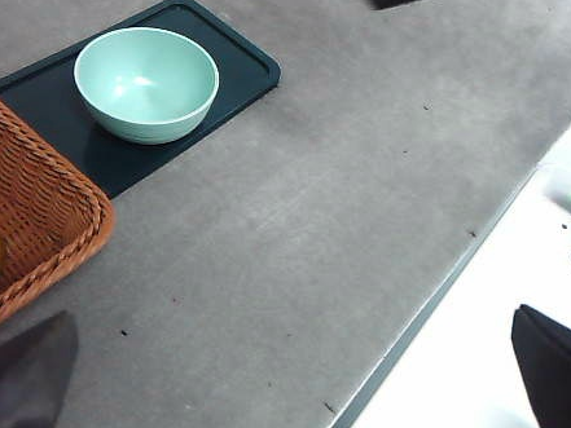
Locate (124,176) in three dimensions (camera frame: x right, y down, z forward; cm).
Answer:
(-13.9, -3.3, 51.2)

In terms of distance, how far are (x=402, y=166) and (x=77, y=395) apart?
35.3cm

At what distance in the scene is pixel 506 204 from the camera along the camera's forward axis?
0.582 meters

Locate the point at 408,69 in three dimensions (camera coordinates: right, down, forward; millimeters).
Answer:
(142, -167, 668)

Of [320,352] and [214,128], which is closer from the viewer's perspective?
[320,352]

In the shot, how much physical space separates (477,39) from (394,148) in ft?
0.785

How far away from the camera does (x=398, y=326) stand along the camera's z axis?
481 millimetres

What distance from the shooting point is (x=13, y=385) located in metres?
0.101

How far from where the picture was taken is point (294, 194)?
1.763 feet

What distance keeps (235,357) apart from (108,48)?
29.5 cm

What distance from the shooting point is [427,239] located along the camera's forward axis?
1.760ft

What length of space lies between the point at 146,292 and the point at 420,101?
0.365m

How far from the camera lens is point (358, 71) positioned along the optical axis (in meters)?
0.650

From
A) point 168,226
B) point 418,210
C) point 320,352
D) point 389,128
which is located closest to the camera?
point 320,352

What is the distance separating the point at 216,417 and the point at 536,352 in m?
0.340

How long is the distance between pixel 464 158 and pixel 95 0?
42.9 centimetres

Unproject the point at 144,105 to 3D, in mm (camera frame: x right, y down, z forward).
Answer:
(-135, -104, 561)

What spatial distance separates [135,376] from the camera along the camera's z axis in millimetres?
422

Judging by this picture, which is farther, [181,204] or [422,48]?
[422,48]

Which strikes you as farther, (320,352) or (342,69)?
(342,69)

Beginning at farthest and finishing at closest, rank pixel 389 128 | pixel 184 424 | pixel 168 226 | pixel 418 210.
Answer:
pixel 389 128, pixel 418 210, pixel 168 226, pixel 184 424

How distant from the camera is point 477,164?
0.602 m

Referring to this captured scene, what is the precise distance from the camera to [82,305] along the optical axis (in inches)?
17.43
